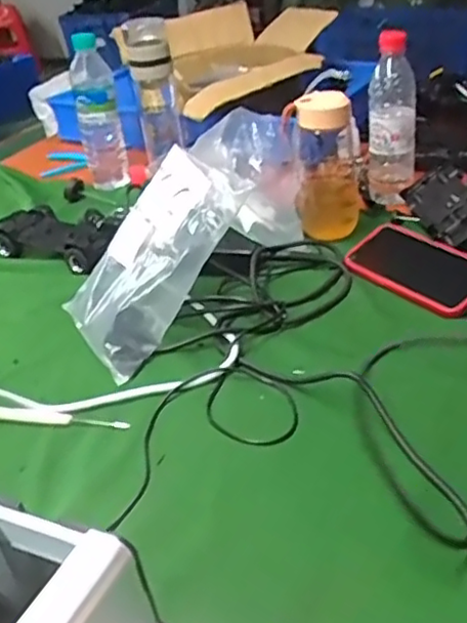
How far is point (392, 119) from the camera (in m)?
0.858
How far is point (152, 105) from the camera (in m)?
1.015
